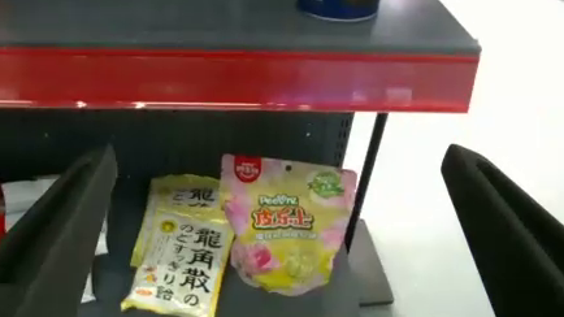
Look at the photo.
Out of the point at column 111, row 26 and the point at column 551, row 88, closest to the camera is the point at column 111, row 26.
Out of the point at column 538, row 3 and the point at column 189, row 68, closest to the camera is the point at column 189, row 68.
Out of the point at column 165, row 83 and the point at column 139, row 164, closest to the camera is the point at column 165, row 83.
From where the picture was taken, the point at column 204, row 40 is about twenty-nine centimetres away.
